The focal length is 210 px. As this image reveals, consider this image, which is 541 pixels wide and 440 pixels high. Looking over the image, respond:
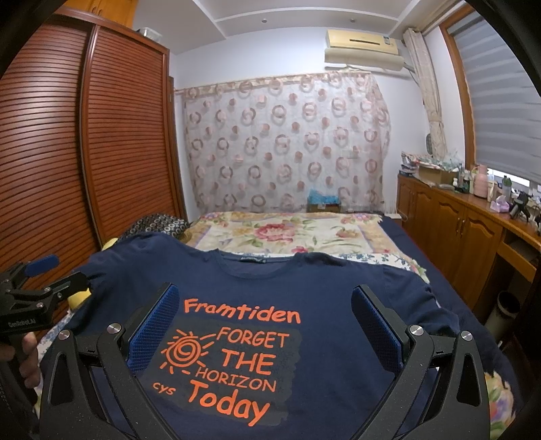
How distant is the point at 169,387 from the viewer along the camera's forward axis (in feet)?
0.56

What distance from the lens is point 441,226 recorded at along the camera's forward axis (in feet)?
3.85

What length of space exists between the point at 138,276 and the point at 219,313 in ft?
0.59

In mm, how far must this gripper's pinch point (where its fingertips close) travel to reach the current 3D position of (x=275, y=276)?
271

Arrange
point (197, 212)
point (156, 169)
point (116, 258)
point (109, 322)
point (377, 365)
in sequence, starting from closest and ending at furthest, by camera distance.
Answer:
point (377, 365), point (109, 322), point (116, 258), point (156, 169), point (197, 212)

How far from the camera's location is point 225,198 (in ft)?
7.72

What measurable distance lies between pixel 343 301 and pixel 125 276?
1.279ft

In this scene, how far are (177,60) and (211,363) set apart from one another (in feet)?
9.73

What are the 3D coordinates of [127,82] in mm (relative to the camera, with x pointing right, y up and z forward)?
(-769, 797, 772)

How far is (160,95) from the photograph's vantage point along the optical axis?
1.09 metres

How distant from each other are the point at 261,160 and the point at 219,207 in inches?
28.60

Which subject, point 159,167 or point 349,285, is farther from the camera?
point 159,167

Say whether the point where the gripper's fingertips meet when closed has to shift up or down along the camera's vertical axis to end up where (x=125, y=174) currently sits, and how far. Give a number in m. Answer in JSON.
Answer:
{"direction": "up", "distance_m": 0.306}

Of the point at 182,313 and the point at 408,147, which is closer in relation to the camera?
the point at 182,313

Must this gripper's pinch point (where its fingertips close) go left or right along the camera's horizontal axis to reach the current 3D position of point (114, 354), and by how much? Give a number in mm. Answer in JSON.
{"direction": "left", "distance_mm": 54}

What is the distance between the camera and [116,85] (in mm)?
701

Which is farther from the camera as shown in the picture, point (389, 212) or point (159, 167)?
point (389, 212)

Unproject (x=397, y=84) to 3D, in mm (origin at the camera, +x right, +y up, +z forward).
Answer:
(1471, 1552, 1565)

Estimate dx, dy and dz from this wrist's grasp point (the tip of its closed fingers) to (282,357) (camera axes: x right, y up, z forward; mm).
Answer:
(21, -127, 89)

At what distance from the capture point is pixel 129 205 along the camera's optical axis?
0.96 metres

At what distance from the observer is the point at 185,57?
1830mm

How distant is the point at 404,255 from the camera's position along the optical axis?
2.881 feet

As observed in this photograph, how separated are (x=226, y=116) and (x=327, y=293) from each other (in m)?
2.20

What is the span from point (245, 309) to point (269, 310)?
0.04 m

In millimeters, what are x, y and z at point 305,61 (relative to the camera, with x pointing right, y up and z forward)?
(436, 1731, 1686)

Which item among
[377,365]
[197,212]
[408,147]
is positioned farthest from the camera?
[197,212]

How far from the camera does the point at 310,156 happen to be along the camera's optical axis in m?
2.06
